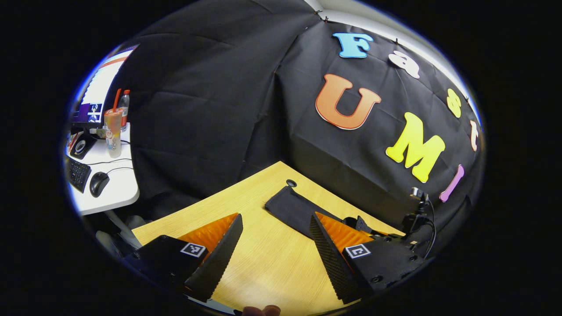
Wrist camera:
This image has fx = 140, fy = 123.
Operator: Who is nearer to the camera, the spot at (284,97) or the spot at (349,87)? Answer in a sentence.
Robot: Out of the spot at (284,97) and the spot at (349,87), closest to the camera is the spot at (349,87).
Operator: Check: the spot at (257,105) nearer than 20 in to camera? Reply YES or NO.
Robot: NO
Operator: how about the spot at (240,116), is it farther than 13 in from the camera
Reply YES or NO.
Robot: YES
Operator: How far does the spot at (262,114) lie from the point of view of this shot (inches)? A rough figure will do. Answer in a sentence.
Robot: The image puts the spot at (262,114) at a depth of 30 in.
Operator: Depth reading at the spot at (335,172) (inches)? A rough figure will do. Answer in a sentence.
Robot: The range from the camera to the spot at (335,172) is 26 in.
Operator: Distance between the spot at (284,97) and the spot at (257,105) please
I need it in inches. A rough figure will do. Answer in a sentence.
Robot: Between the spot at (284,97) and the spot at (257,105), the distance is 6 in.
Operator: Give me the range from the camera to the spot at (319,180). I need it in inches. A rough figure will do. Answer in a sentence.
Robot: Relative to the camera, the spot at (319,180) sits at a depth of 28 in.
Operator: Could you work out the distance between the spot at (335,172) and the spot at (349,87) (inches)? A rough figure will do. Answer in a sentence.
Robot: The spot at (335,172) and the spot at (349,87) sit about 20 in from each other.
